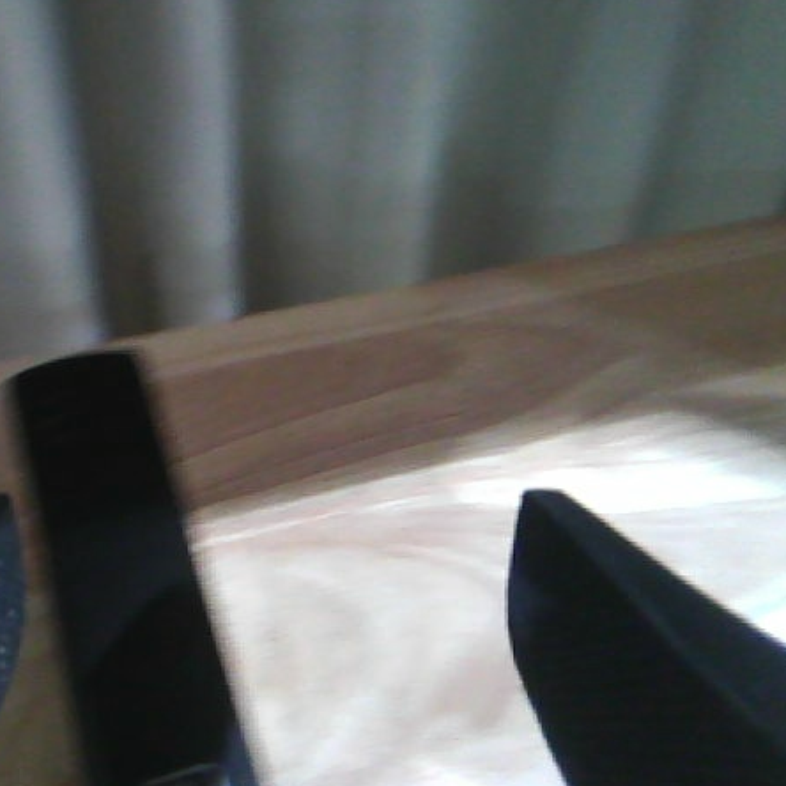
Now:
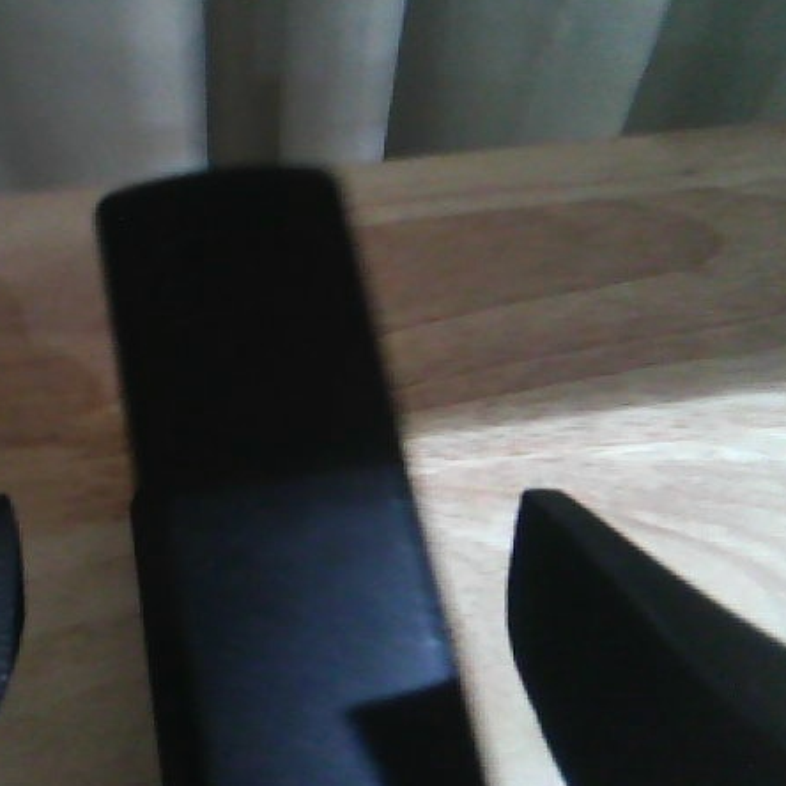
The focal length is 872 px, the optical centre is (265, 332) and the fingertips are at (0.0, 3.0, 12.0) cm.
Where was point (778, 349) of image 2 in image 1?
[491, 427]
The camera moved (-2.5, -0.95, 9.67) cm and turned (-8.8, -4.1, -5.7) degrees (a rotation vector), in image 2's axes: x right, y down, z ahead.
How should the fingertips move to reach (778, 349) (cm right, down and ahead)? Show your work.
Match in image 1: (491, 427)
Lens distortion: small
With the camera's turn undone = (491, 427) rotated by (8.8, 4.1, 5.7) degrees = (553, 319)
Disparity in x = 553 - 778 = -225 px
Pixels from centre = 553 - 265 = 288 px
Depth = (focal length · move right - pixels from centre · move ahead) / disparity = (872 · (-2.5) - 288 · 9.67) / (-225) = (-2180 - 2784.96) / (-225) = -4964.96 / (-225) = 22.1 cm
Right of the camera = (x - centre x) · depth / focal length = (778 - 265) · 22.1 / 872 = 13.0 cm
Down from the camera = (y - centre y) · depth / focal length = (349 - 332) · 22.1 / 872 = 0.4 cm
Offset = (right, down, depth) - fingertips = (13.0, 0.4, 22.1) - (0.0, 3.0, 12.0) = (13.0, -2.6, 10.1) cm
If I closed now, would that point be between the fingertips? no
